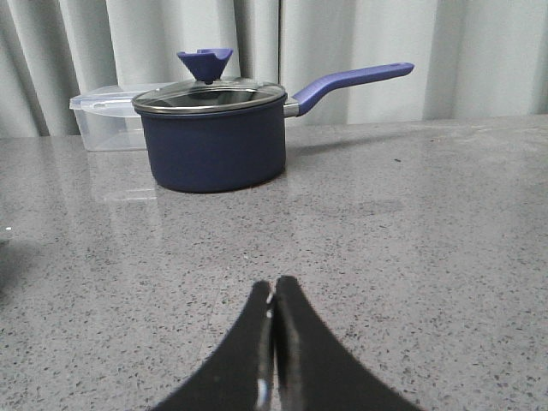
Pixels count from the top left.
<question>the depth at the spot at pixel (317,265)? No need to be exact.</question>
<answer>It's about 302 mm away.</answer>
<question>How far would I have to move to get from the spot at pixel (143,244) to the spot at pixel (170,241) in a straight line? No need to be exact.</question>
<answer>It comes to 22 mm.</answer>
<question>In three-dimensional space, how far apart are the spot at pixel (289,266) and the spot at pixel (399,95)? No need to be exact.</question>
<answer>Around 451 mm, point to point.</answer>
<question>Is the spot at pixel (58,393) less than 100 mm out from the lens? (yes/no)</question>
<answer>No</answer>
